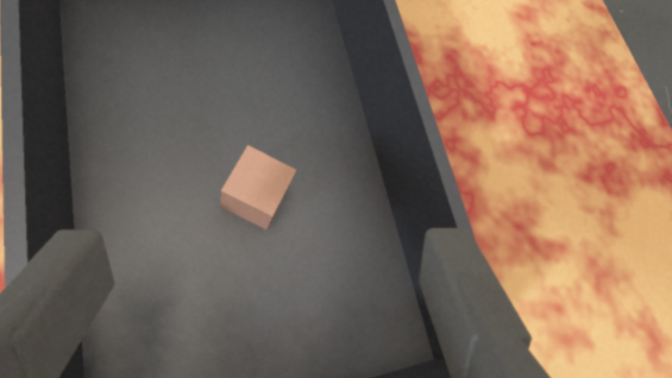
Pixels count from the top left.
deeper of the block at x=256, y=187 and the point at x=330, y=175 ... point at x=330, y=175
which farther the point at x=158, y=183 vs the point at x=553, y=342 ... point at x=553, y=342
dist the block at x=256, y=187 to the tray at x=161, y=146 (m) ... 0.05
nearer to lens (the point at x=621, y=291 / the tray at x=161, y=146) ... tray at x=161, y=146
